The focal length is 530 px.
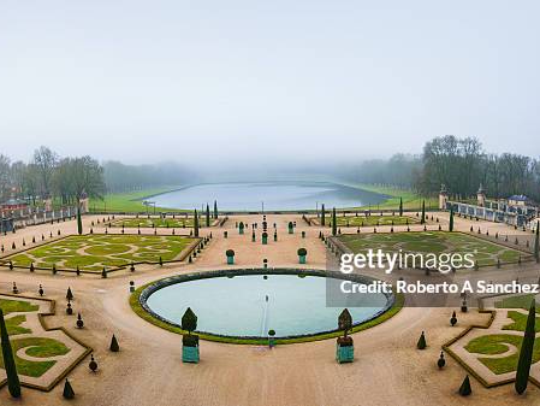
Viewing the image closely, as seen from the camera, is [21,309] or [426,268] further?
[426,268]

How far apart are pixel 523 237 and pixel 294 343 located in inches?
1811

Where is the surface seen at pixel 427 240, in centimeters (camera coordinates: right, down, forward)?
(1931, 458, 6526)

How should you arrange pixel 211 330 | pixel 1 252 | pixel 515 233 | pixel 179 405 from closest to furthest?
1. pixel 179 405
2. pixel 211 330
3. pixel 1 252
4. pixel 515 233

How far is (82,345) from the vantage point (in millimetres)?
30014

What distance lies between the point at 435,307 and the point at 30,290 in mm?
30723

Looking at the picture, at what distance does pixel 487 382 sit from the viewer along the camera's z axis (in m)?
25.0

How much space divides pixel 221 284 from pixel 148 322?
12253 millimetres

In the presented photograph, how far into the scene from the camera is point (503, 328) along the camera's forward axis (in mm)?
31965

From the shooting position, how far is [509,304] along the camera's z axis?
36.6 metres

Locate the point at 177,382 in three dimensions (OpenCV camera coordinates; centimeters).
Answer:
(-453, 877, 2579)

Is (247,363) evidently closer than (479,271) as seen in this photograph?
Yes

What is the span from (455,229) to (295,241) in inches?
970

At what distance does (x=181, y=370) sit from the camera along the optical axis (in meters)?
27.2

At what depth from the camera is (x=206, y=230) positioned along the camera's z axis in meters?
78.5

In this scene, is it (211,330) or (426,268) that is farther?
(426,268)

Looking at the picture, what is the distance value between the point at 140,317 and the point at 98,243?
31.1 m

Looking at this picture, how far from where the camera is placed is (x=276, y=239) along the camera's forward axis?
6765 cm

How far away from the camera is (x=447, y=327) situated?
32.9 meters

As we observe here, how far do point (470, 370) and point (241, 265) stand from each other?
29001 mm

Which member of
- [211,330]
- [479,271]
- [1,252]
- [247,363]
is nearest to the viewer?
[247,363]

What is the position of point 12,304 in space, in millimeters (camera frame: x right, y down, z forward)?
(-18434, 7240, 37522)

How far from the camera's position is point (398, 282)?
43.4 meters
